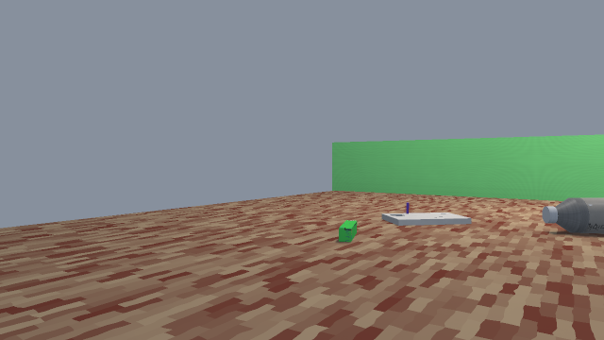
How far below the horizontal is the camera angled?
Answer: 1°
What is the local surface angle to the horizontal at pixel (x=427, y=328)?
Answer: 0°
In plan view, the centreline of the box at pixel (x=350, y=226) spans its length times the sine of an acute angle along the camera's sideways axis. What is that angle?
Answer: 13°
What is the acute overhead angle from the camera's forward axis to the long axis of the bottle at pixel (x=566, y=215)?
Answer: 84°
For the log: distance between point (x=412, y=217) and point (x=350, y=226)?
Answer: 23.3 cm
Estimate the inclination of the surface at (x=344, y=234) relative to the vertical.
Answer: 0°
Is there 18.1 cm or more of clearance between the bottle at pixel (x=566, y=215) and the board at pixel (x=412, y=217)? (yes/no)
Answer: no
